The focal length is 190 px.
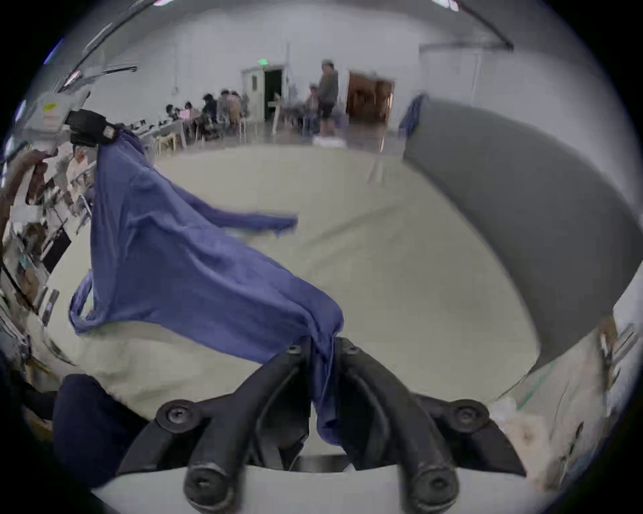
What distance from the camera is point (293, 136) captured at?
3.74m

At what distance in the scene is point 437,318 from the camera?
363 millimetres

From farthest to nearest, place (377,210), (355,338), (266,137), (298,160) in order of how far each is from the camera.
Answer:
(266,137), (298,160), (377,210), (355,338)

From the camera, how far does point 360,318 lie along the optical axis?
1.178 ft

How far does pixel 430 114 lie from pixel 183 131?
294.9 centimetres

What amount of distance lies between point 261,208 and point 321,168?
46.0 centimetres

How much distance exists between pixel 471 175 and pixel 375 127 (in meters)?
7.32

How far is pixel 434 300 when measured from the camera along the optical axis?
15.56 inches

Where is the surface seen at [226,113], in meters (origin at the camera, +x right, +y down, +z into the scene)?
(-2.242, -3.414, 3.293)

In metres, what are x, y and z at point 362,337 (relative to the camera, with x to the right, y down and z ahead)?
(0.076, 0.151, 0.332)

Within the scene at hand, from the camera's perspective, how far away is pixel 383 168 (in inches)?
38.85

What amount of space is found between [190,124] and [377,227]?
5407 millimetres

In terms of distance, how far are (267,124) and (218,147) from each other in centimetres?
264.6

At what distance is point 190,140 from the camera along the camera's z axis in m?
3.53

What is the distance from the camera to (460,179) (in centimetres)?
68.9

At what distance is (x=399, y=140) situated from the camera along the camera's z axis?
209.59 inches

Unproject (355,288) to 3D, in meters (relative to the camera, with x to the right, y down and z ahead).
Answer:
(0.075, 0.069, 0.407)

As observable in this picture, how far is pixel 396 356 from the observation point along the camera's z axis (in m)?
0.31

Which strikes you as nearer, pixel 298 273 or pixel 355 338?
pixel 355 338

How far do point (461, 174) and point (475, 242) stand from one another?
1.140ft

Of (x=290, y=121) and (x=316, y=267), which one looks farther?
(x=290, y=121)

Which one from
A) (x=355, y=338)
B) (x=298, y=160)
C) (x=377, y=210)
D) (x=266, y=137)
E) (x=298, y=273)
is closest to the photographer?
(x=355, y=338)

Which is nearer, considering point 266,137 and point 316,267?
point 316,267
